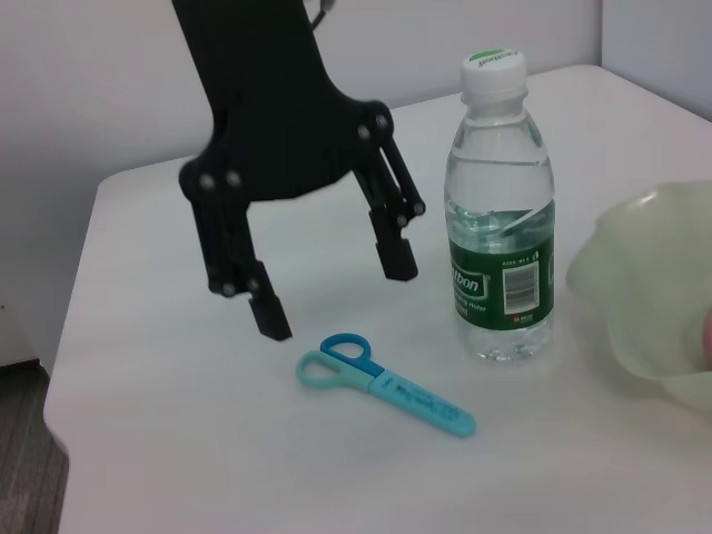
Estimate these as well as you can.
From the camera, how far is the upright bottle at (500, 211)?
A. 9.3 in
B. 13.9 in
B. 13.9 in
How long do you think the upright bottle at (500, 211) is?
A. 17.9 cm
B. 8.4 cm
A. 17.9 cm
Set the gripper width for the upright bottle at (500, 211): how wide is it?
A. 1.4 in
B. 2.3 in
B. 2.3 in
